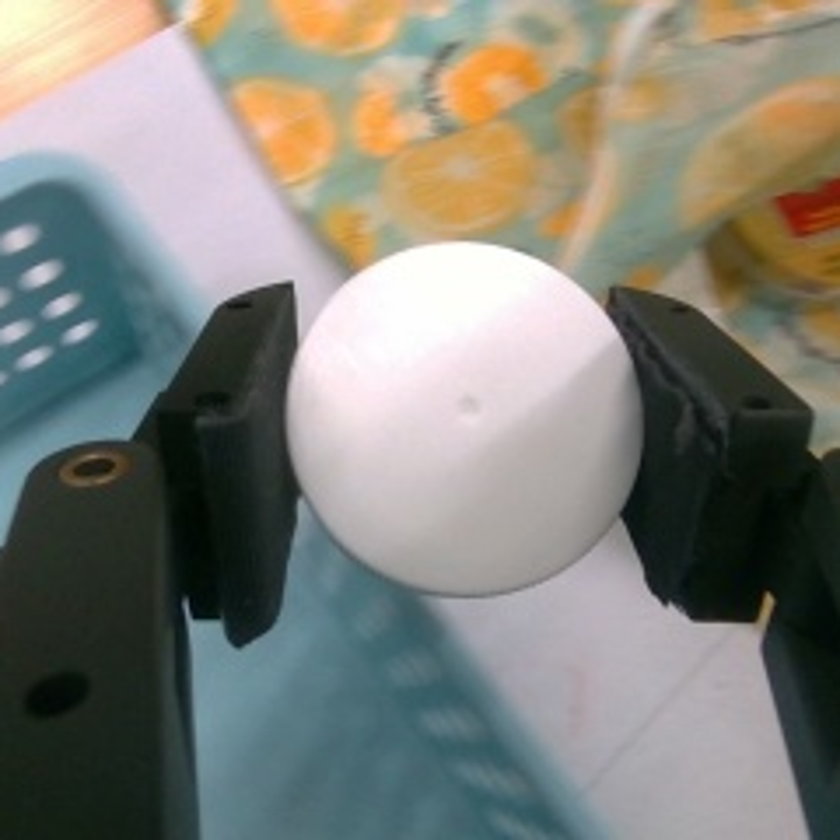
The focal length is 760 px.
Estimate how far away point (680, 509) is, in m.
0.081
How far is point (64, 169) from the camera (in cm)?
17.6
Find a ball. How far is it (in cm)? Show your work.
Pixel: (463, 418)
Endpoints: (288, 420), (642, 420)
Size in the image = 642 - 288 = 354 px
Real size ≈ 4.2 cm
Distance = focal length × real size / size in the image = 760 × 4.2 / 354 = 9.0 cm
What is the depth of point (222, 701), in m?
0.214
